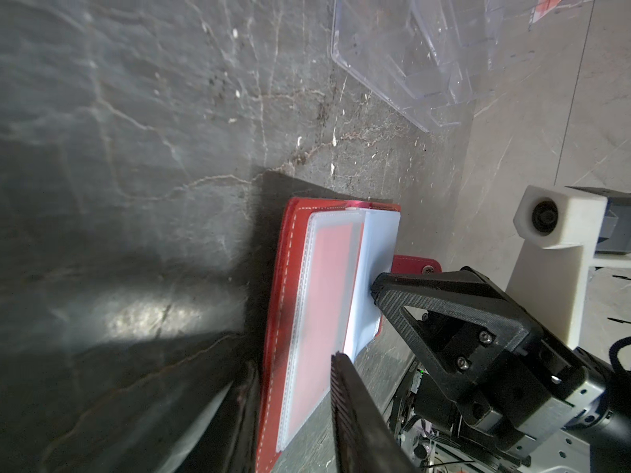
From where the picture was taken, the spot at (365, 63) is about 135 mm away.
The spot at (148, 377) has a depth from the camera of 69 mm.
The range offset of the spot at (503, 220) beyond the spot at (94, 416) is 620 mm.
